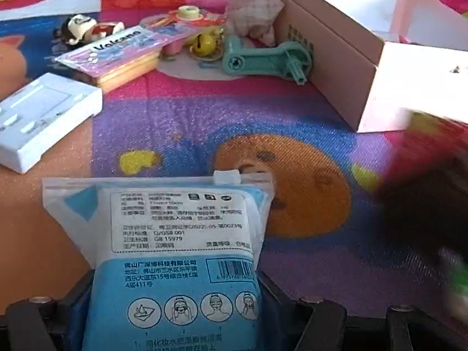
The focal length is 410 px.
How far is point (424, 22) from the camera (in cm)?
38.4
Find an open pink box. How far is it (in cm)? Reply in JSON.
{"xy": [443, 77], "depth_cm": 24.6}
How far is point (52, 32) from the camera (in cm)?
36.3
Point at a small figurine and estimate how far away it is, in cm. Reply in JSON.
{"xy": [84, 29], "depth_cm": 31.7}
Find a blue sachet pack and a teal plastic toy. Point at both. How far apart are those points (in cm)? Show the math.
Blue sachet pack: pixel (173, 260), depth ≈ 12.0 cm
Teal plastic toy: pixel (264, 61), depth ≈ 30.7 cm
Gap in the image plane ≈ 13.6 cm
Depth gap = 30.7 - 12.0 = 18.7 cm
Distance = sqrt(gap in the image plane^2 + depth gap^2) = sqrt(13.6^2 + 18.7^2) = 23.1 cm
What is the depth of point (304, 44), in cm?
31.2
